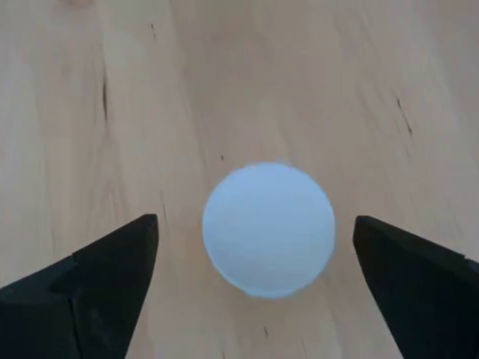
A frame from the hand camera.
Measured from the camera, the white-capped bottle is 11 centimetres away.
